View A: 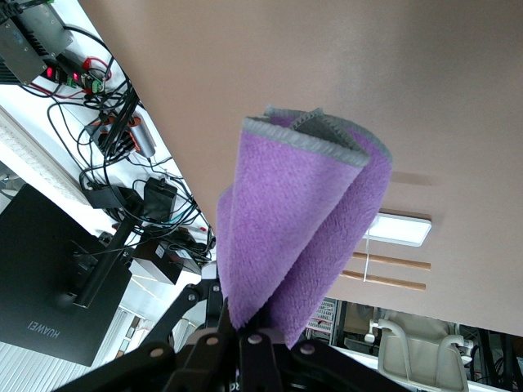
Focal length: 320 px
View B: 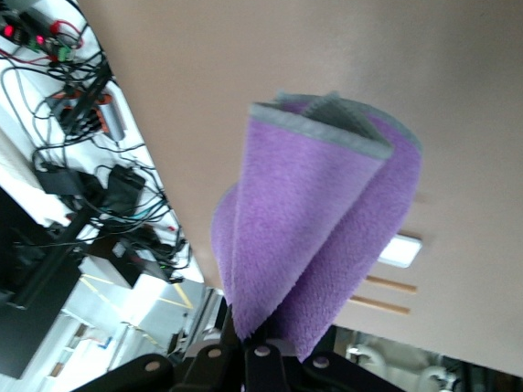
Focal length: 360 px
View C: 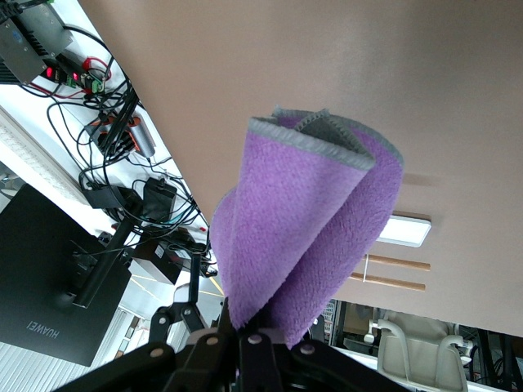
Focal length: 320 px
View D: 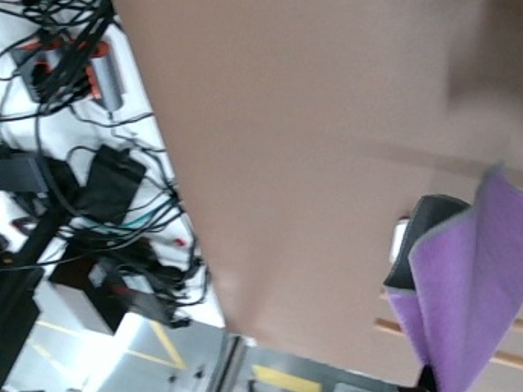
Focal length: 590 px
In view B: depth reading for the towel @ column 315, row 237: 12.8 centimeters
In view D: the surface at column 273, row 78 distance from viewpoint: 63.1 centimeters
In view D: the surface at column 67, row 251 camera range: 107.3 centimeters
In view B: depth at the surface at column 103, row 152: 79.6 centimeters
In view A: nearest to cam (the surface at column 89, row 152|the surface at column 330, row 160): the surface at column 330, row 160
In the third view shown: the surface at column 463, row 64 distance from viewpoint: 38.0 centimeters
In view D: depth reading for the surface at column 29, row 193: 99.0 centimeters
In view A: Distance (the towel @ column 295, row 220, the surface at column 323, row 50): 36.3 centimeters
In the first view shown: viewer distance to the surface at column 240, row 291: 13.4 centimeters
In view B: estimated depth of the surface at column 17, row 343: 87.2 centimeters
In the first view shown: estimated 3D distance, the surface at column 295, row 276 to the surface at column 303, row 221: 3.4 centimeters
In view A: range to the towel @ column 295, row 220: 12.2 centimeters
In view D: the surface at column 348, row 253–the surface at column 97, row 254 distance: 48.4 centimeters
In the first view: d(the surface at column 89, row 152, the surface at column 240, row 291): 81.3 centimeters
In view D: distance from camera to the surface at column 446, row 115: 59.1 centimeters
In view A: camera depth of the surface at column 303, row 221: 12.2 centimeters
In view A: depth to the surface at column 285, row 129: 11.4 centimeters
